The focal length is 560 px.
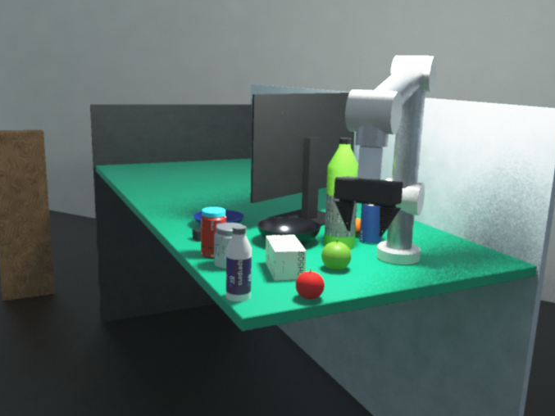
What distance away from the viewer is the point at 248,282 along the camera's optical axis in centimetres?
120.9

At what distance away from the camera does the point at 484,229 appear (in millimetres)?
1647

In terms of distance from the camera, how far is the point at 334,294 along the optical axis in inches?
49.65

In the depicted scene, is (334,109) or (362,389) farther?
(362,389)

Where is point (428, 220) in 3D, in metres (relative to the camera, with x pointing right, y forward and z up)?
(0.501, 1.863, -0.042)

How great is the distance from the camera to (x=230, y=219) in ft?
5.995

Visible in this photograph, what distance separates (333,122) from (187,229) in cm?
61.2

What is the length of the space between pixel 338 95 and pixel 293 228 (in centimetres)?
50.9

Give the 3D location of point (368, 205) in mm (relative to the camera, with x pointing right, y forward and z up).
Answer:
(261, 1610, 6)

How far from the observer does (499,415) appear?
5.421 ft

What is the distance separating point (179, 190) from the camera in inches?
89.99

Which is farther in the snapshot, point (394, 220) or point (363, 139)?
point (394, 220)

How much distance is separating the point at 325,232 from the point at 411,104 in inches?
16.91

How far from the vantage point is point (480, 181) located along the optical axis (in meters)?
1.644

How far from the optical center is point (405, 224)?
1.461 m

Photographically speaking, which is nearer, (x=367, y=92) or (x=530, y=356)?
(x=367, y=92)

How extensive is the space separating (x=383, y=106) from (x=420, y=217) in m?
0.871
